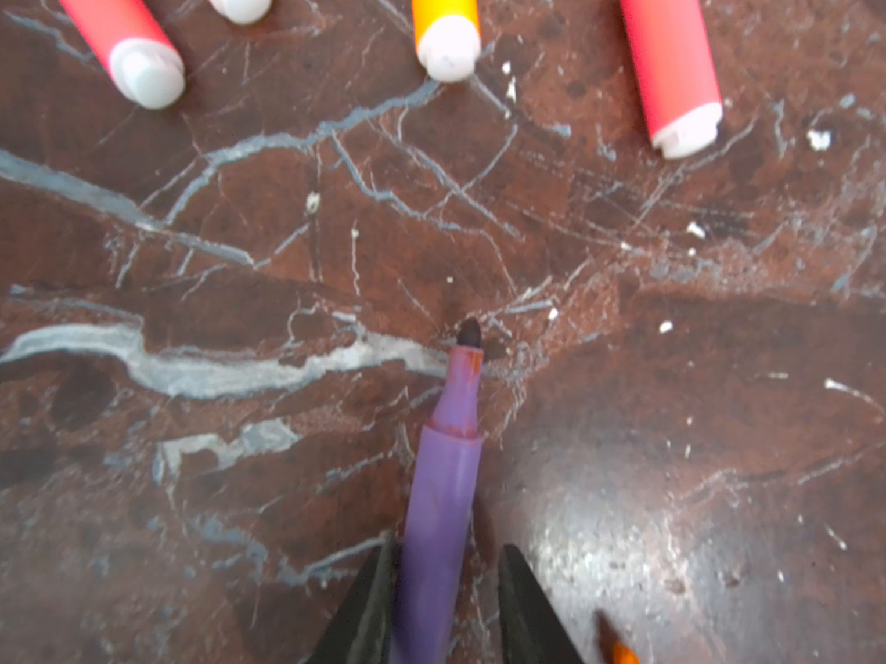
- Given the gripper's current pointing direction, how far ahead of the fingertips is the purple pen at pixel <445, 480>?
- That'd be 0.6 centimetres.
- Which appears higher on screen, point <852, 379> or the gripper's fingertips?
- In the photo, point <852, 379> appears higher than the gripper's fingertips.
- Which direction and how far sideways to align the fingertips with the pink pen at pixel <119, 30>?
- That's 7.2 centimetres left.
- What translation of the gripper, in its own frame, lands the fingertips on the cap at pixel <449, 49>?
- Move 0.2 centimetres right, 10.5 centimetres up and 5.0 centimetres forward.
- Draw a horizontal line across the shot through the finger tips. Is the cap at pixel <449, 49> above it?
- Yep.
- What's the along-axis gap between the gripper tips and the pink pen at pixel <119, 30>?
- 4.7 centimetres forward.
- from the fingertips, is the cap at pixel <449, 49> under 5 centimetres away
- nope
